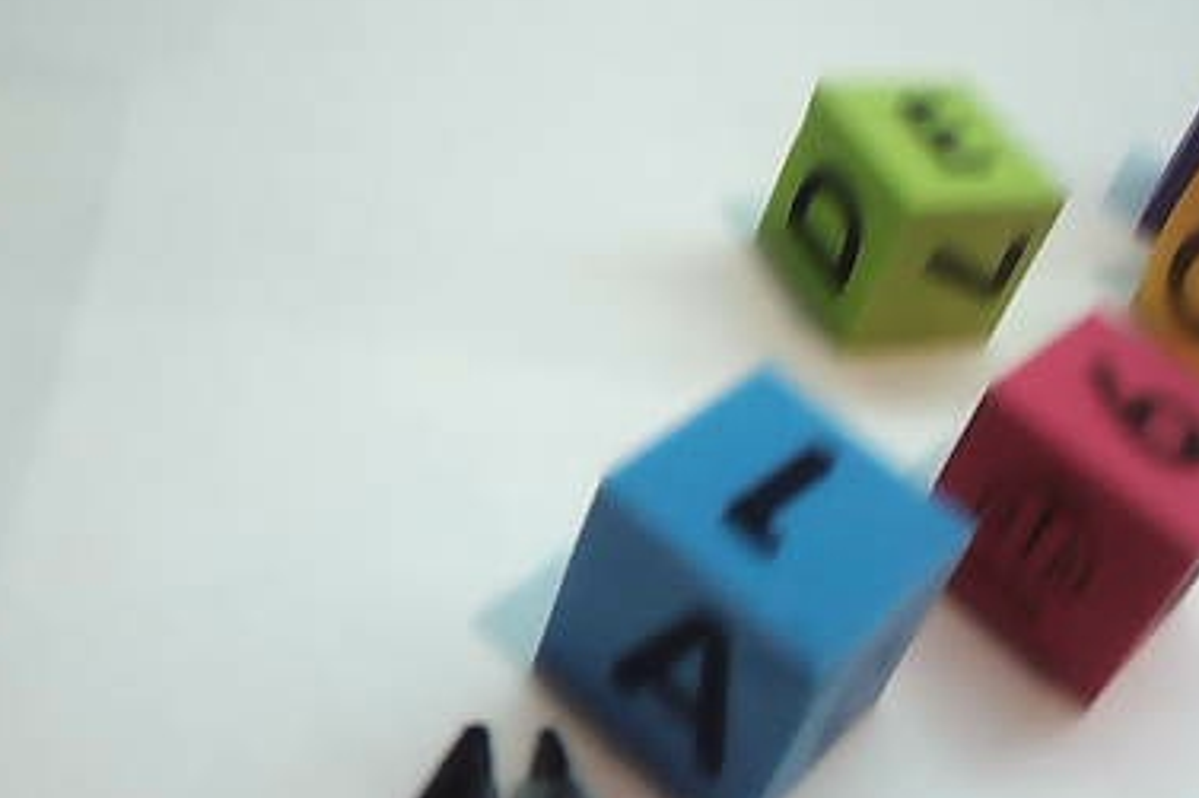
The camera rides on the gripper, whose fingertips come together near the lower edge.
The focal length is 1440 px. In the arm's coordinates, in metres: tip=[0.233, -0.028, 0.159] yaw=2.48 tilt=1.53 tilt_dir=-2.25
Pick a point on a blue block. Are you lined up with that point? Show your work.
Blue block: at (745, 592)
Where the gripper would land, going straight down: below the image
Offset right in the image ≈ 0.044 m
Offset up in the image ≈ 0.103 m
Image right, in the arm's axes = (cos(yaw), sin(yaw)) = (cos(2.48), sin(2.48)) = (-0.789, 0.614)
Image up, in the arm's axes = (-sin(yaw), cos(yaw)) = (-0.614, -0.789)
Move = offset right × image right + offset up × image up = 0.044 × (-0.789, 0.614) + 0.103 × (-0.614, -0.789) = (-0.098, -0.054) m
New position = tip + move = (0.233, -0.028) + (-0.098, -0.054) = (0.135, -0.082) m
Distance to move = √((-0.098)² + (-0.054)²) = 0.112 m
Lined up (within 0.02 m)? 0.112 ≥ 0.02, so no
